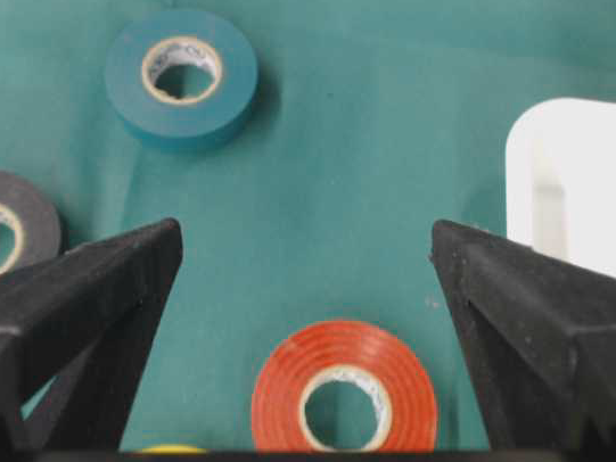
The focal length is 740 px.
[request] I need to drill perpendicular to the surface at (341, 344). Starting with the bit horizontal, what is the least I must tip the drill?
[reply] 89°
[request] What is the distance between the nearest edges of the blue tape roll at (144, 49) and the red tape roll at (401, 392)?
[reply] 3.6 inches
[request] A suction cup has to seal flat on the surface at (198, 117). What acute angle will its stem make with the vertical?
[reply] 0°
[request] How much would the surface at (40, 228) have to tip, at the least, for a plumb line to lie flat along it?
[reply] 88°
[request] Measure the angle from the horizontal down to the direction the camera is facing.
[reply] 69°
